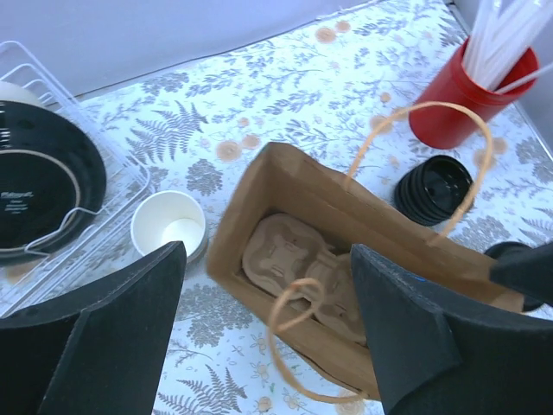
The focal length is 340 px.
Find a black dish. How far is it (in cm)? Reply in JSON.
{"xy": [53, 170], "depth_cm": 40.3}
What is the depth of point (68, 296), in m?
0.086
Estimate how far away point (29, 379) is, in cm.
5.8
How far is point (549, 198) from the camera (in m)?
0.552
